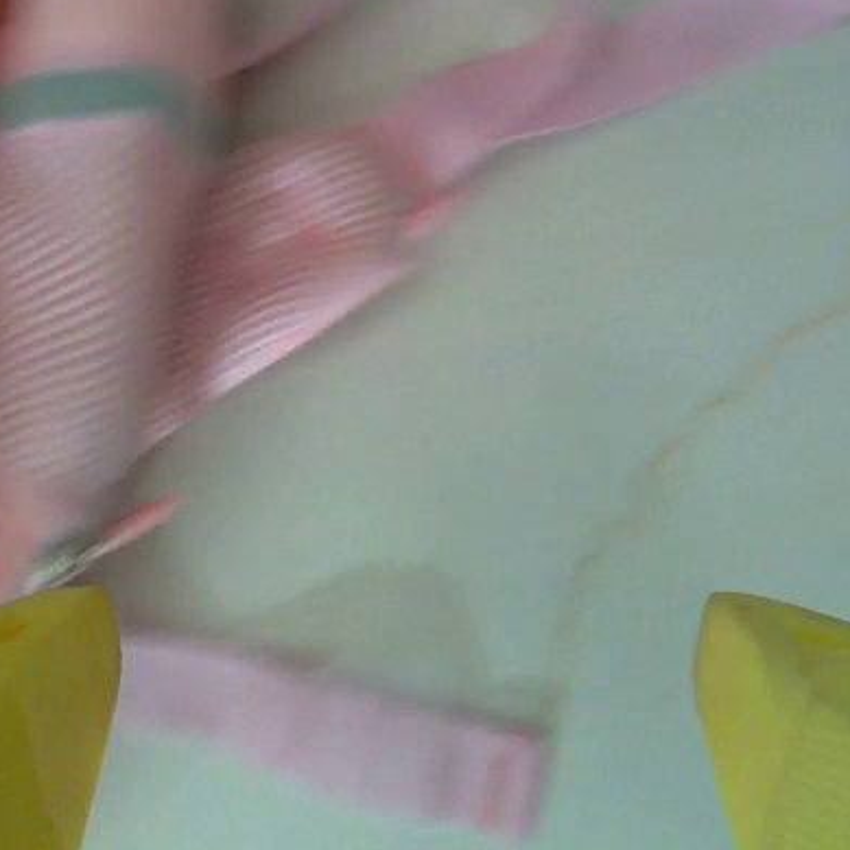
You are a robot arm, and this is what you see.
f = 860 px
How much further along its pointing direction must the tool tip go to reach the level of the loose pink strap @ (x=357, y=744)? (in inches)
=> 3.0 inches
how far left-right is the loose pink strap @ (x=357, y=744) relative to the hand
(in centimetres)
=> left 1.2 centimetres
